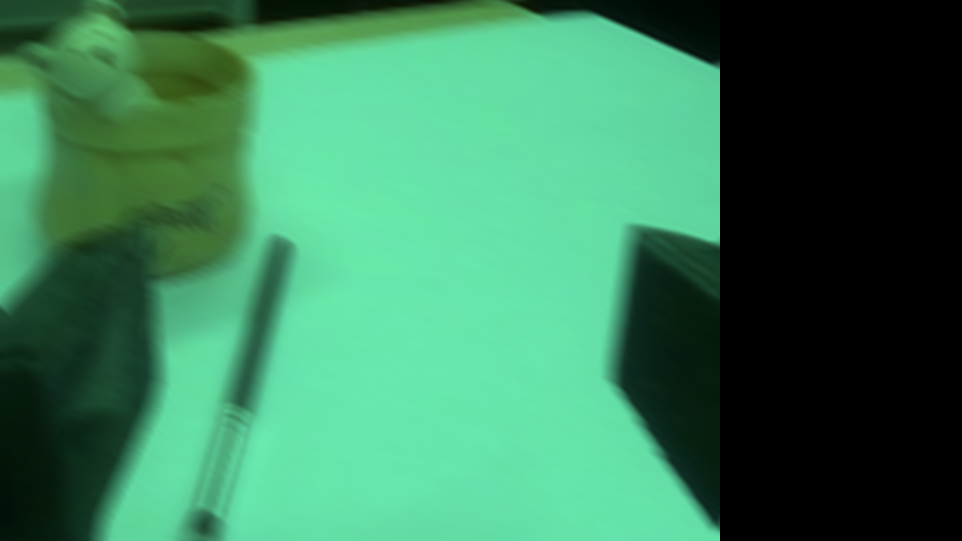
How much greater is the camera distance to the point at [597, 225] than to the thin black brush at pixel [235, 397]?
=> 14.2 centimeters
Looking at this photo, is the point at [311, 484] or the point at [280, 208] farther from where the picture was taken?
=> the point at [280, 208]
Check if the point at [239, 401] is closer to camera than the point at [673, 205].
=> yes
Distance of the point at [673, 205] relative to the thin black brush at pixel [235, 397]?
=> 28.6 centimeters
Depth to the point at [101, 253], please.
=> 8.7 centimeters
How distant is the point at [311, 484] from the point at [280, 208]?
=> 15.4 centimeters
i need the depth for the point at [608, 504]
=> 24.4 centimeters
